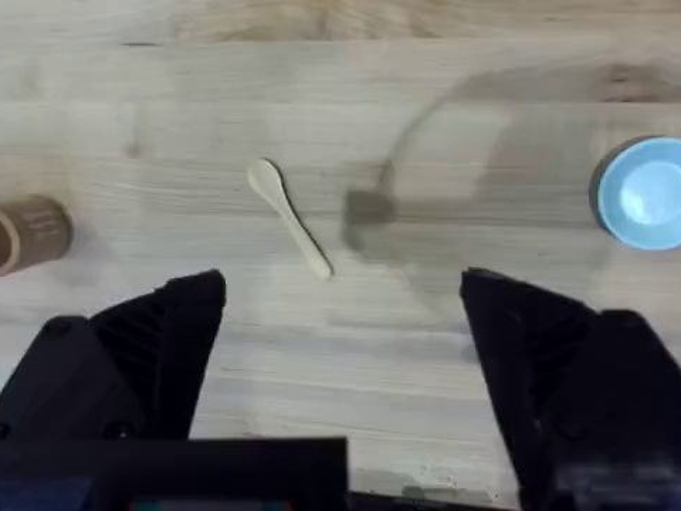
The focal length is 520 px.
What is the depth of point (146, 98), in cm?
42.4
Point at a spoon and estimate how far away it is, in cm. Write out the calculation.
Location: (266, 178)
Edge pixels: (255, 164), (331, 269)
Apparent span = √((331 - 255)² + (269 - 164)²) = 130 px
True span ≈ 10.5 cm
Depth = focal length × true span / apparent span = 520 × 10.5 / 130 = 42.0 cm
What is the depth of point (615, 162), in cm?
36.7
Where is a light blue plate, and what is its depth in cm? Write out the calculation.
Location: (660, 185)
Edge pixels: (659, 138), (659, 249)
Apparent span = 249 - 138 = 111 px
True span ≈ 7.9 cm
Depth = focal length × true span / apparent span = 520 × 7.9 / 111 = 37.0 cm
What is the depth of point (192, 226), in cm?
43.9
